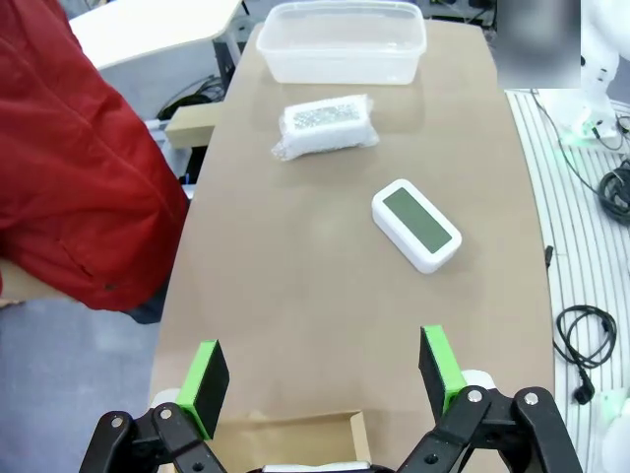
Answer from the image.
(1) Say how far the surface at (533,372) is from the surface at (143,285). (in m) Use a full sentence.
Solution: The surface at (533,372) and the surface at (143,285) are 0.716 meters apart.
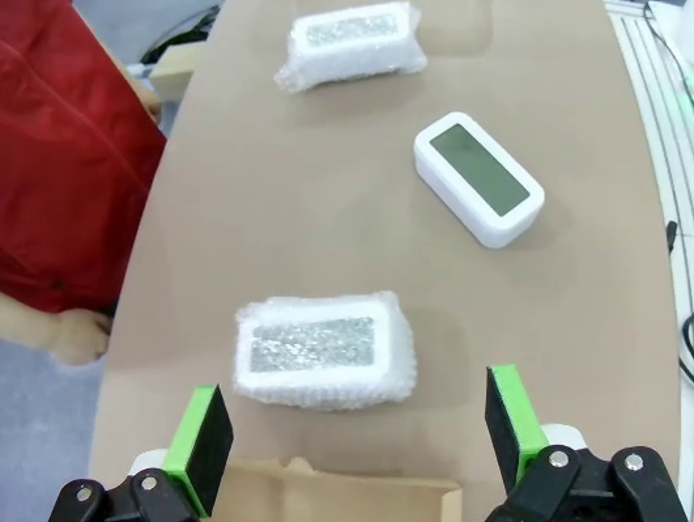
(2) Say how far the bare white unwrapped clock @ (477,177) is from the surface at (222,29). (in m) Use a full sentence.
Solution: The bare white unwrapped clock @ (477,177) and the surface at (222,29) are 0.457 meters apart.
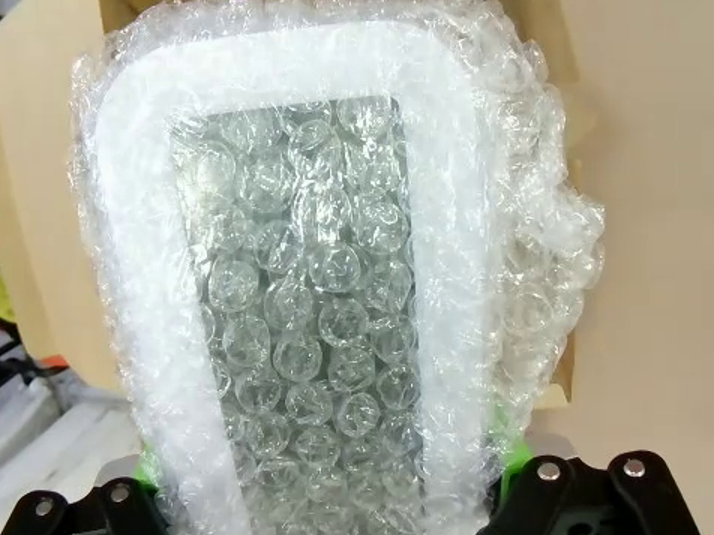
(3) Say how far the surface at (306,489) is from the wrapped clock @ (305,325). (in m) Use a full sentence.
Solution: The surface at (306,489) and the wrapped clock @ (305,325) are 0.038 meters apart.
